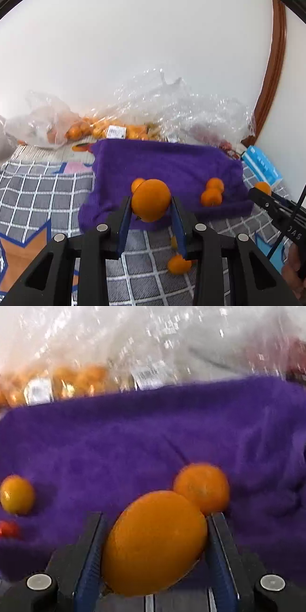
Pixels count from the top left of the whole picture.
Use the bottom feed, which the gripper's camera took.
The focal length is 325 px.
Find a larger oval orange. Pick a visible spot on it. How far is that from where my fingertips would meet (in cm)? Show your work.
Where the fingertips would meet: pixel (159, 528), depth ≈ 12.9 cm
Larger oval orange: pixel (155, 552), depth ≈ 9.7 cm
Ahead = object depth − fingertip depth = 9.7 − 12.9 = -3.2 cm
Right of the fingertips ≈ -0.1 cm
Down from the fingertips ≈ -0.1 cm
Distance = √(ahead² + right² + down²) = √((-3.2)² + (-0.1)² + (-0.1)²) = 3.2 cm
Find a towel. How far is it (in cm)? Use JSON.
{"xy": [150, 429], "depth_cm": 34.2}
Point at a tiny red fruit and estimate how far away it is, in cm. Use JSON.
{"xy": [6, 529], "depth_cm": 23.6}
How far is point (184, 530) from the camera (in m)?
0.102
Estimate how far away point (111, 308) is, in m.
0.400
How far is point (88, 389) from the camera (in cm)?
40.6
